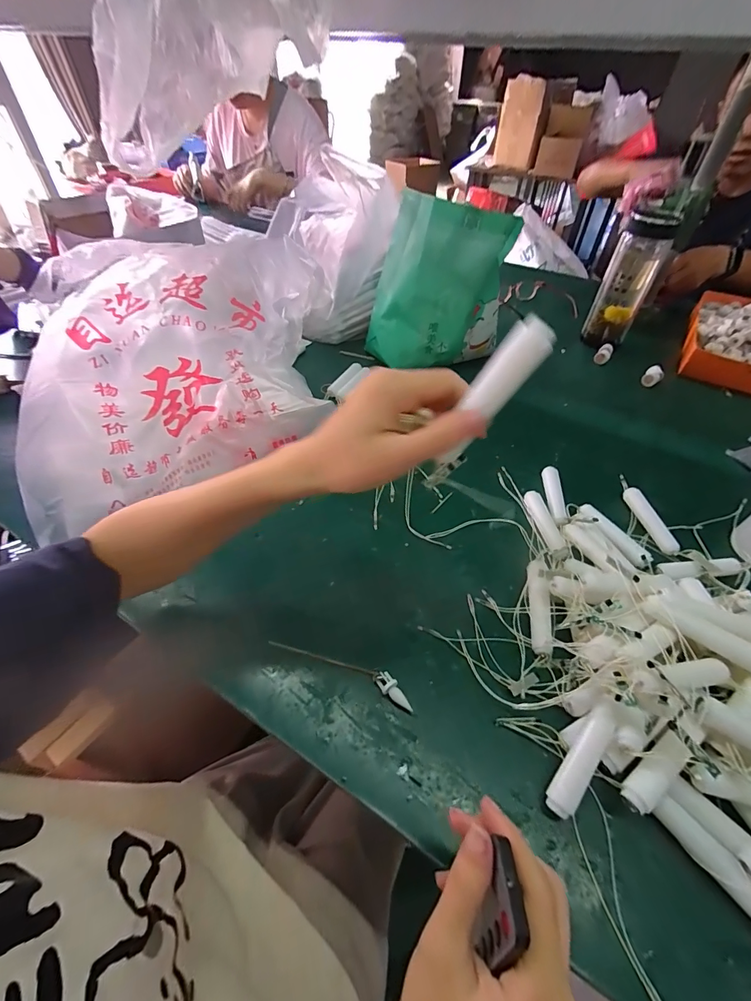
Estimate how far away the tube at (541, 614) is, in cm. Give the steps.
Edges: (535, 559), (544, 656)
Actual span ≈ 9.4 cm
Apparent span = √((544 − 535)² + (656 − 559)²) = 97 px
Focal length ≈ 400 px
Depth = focal length × actual span ÷ apparent span = 400 × 9.4 ÷ 97 = 38.8 cm
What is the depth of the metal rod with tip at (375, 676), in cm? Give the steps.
Edges: (268, 642), (413, 713)
Actual span ≈ 14.1 cm
Apparent span = √((413 − 268)² + (713 − 642)²) = 161 px
Depth = focal length × actual span ÷ apparent span = 400 × 14.1 ÷ 161 = 35.0 cm
